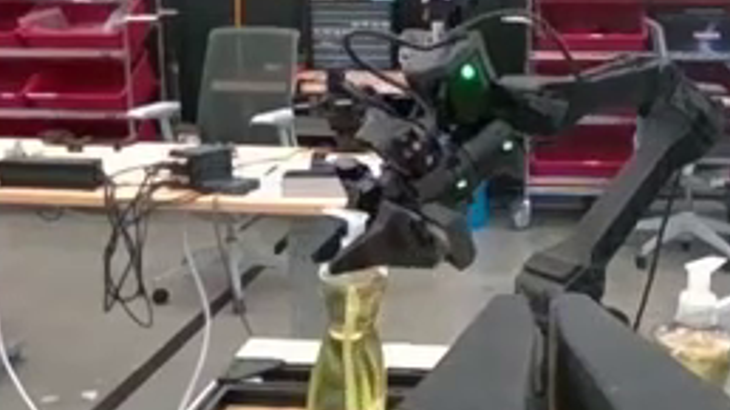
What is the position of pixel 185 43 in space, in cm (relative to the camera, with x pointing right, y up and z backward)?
(-95.7, 87.7, -508.1)

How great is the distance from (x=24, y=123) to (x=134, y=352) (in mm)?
2116

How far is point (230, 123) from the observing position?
12.017ft

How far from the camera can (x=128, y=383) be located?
10.068ft

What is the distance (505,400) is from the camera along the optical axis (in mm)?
77

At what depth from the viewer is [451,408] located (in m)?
0.075

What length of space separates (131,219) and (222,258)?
1472mm

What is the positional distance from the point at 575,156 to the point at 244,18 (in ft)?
6.360

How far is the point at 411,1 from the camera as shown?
493.5cm

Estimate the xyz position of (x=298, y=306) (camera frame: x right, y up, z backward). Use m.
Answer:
(-0.179, -0.288, -2.644)

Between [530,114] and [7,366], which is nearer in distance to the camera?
[530,114]

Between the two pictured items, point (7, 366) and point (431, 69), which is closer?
point (431, 69)

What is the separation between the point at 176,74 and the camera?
508.5cm

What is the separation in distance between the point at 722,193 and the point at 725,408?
454.5 cm

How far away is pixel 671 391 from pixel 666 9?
4840 millimetres

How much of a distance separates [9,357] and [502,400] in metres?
3.479

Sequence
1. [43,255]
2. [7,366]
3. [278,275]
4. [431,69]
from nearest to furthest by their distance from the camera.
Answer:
[431,69], [7,366], [278,275], [43,255]

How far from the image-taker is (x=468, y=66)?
805mm

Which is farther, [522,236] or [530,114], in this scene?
[522,236]

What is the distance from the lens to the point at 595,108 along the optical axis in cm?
89.4

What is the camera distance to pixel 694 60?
170.71 inches

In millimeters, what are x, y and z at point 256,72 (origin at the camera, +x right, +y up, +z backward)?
(-421, 530, -3702)

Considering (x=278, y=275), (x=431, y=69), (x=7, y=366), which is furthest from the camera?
(x=278, y=275)
